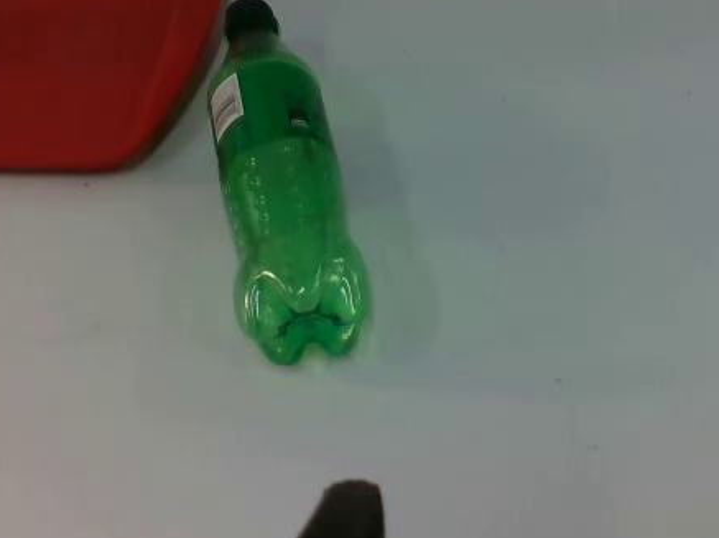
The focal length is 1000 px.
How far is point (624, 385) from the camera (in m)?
0.465
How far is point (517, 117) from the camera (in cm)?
58.4
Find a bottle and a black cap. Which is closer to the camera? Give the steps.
Bottle: pixel (303, 275), depth ≈ 45.0 cm
Black cap: pixel (249, 15), depth ≈ 58.1 cm
Depths: 45.0 < 58.1
Answer: bottle
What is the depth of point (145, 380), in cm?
47.1
